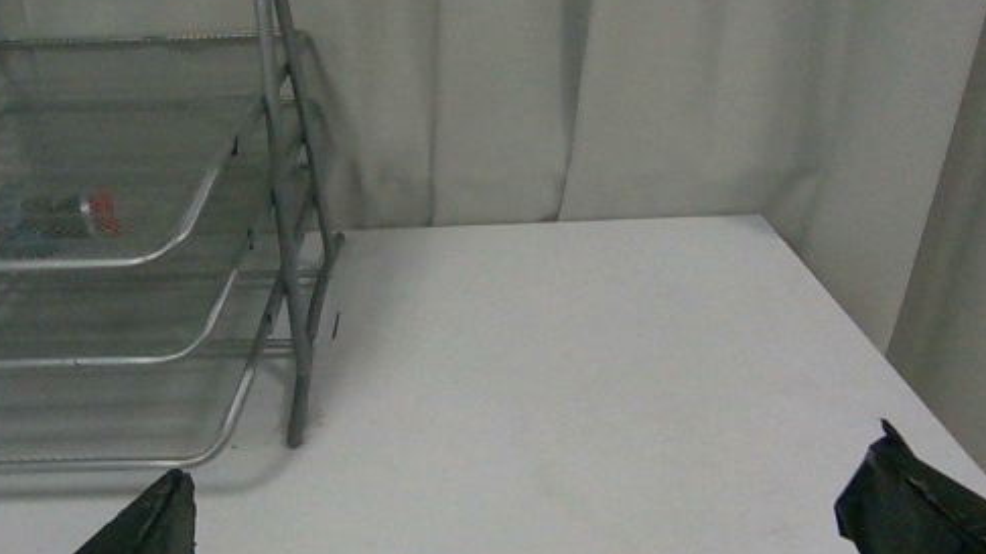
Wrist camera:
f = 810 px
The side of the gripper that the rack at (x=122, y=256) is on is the left.
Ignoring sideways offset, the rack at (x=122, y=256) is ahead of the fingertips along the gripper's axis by 0.263 meters.
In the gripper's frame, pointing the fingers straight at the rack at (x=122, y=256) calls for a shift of 0.153 meters left and 0.107 meters down.
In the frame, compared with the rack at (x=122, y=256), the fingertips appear lower.
